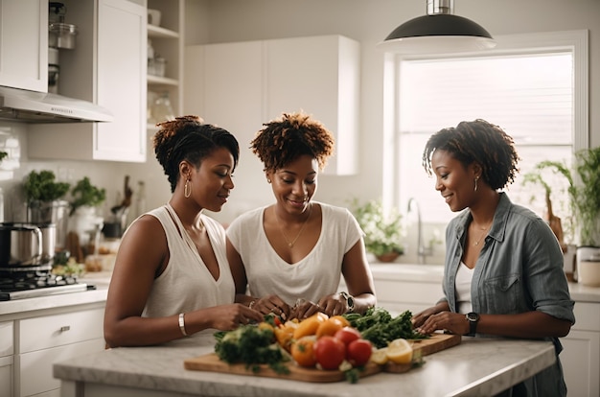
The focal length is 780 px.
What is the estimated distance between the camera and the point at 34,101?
3543 mm

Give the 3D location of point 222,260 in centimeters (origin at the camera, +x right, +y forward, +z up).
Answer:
(-25, 255, -20)

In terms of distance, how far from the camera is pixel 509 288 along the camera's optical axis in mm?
2451

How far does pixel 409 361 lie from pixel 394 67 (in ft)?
11.5

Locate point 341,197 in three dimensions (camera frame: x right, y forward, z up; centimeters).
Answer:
(28, 522, 1)

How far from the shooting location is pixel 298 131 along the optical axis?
108 inches

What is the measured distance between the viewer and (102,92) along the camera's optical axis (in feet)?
14.0

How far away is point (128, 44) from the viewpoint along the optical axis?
176 inches

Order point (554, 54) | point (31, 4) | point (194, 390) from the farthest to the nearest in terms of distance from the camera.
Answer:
point (554, 54) → point (31, 4) → point (194, 390)

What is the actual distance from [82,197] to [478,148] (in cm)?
273

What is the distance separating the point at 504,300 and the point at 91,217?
112 inches

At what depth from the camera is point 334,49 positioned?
4.82 m

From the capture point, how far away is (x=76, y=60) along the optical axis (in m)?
4.25

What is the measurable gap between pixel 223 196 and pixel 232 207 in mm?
2690

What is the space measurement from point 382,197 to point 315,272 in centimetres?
242

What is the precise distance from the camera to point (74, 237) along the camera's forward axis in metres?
4.50

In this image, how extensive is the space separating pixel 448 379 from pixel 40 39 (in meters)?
2.74

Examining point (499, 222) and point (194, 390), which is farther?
point (499, 222)

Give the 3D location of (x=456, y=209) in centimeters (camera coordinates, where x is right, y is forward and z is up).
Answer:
(52, 259, -4)

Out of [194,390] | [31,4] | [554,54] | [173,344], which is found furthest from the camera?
[554,54]

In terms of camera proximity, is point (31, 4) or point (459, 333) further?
point (31, 4)

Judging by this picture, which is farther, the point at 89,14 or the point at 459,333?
the point at 89,14

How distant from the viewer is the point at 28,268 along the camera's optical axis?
3.66 meters
